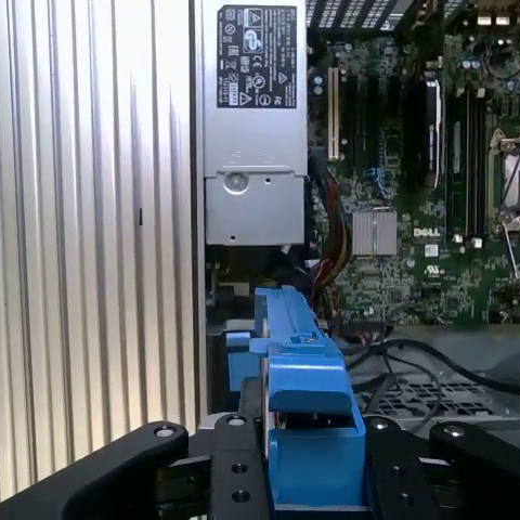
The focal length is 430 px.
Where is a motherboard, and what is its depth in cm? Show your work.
Location: (464, 237)
Endpoints: (453, 28), (464, 323)
Apparent size = √((464 - 453)² + (323 - 28)²) = 295 px
True size ≈ 29.5 cm
Distance from the camera = focal length × true size / apparent size = 430 × 29.5 / 295 = 43.0 cm
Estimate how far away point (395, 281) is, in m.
0.43
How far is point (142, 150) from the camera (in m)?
0.45
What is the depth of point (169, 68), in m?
0.45
